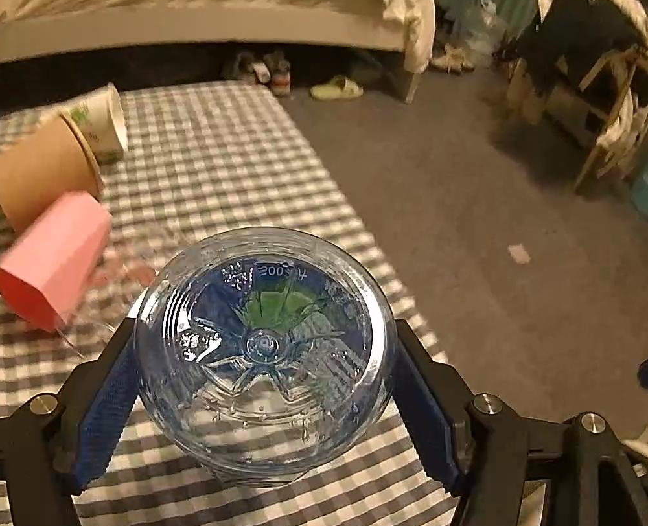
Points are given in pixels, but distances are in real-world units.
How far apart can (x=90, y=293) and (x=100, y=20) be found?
1.20 meters

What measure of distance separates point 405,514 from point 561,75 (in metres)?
1.58

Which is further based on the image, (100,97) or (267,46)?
(267,46)

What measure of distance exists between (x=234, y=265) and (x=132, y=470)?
0.18 meters

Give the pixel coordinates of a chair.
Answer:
[621, 115]

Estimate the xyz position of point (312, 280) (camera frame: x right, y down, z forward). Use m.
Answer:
(-0.003, 0.005, 0.114)

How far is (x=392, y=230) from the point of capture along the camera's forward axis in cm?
113.8

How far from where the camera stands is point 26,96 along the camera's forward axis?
115.3 cm

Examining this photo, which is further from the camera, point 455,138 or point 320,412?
point 455,138

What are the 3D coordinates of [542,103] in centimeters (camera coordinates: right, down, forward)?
(110.6, -73.7, 164.2)

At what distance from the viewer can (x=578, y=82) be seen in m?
1.15

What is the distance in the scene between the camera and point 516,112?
1757mm

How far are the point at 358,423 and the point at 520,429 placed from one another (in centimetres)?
4.1

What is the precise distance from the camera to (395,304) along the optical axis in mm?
332

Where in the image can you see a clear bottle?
(266, 354)

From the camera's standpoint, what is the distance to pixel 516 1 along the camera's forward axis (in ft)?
8.34

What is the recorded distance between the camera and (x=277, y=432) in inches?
3.61

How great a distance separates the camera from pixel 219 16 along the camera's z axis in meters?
1.13

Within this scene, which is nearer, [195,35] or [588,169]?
[195,35]
